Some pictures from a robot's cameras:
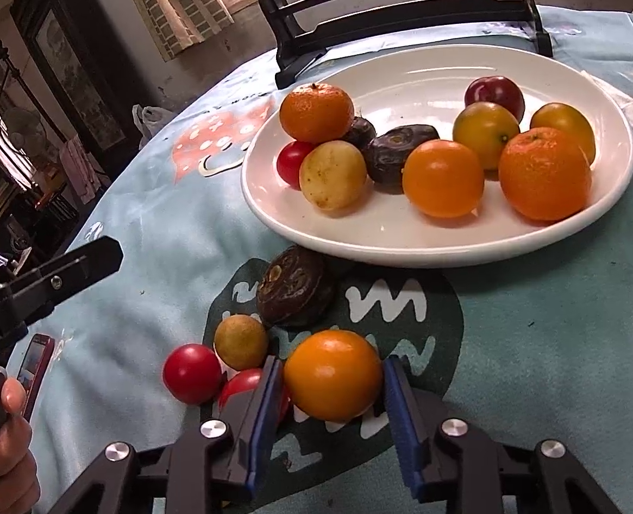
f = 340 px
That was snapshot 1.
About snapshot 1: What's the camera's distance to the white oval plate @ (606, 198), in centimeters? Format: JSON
{"estimate_cm": 9.5}
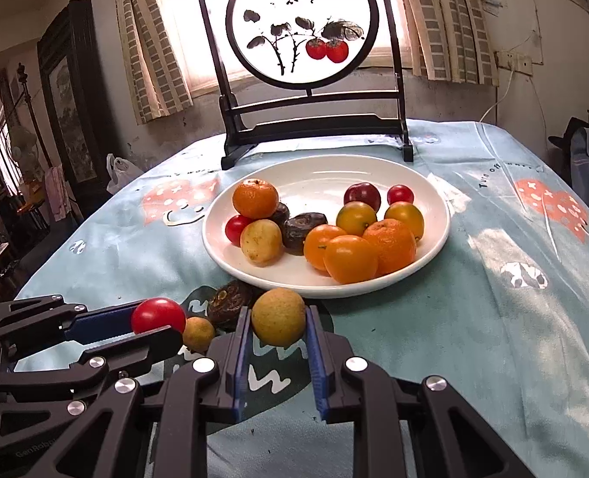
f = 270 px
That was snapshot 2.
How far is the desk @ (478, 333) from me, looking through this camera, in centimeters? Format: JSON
{"estimate_cm": 14.9}
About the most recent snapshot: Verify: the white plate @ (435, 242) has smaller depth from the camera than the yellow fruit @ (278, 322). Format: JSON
{"estimate": false}
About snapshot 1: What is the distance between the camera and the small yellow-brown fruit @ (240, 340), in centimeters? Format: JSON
{"estimate_cm": 14.7}
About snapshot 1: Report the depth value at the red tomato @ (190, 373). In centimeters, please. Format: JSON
{"estimate_cm": 14.5}
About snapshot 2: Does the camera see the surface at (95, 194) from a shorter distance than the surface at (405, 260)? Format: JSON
{"estimate": false}
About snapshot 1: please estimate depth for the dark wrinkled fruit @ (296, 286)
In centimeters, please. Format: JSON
{"estimate_cm": 14.9}
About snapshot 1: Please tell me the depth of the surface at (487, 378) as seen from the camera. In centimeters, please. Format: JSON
{"estimate_cm": 10.7}
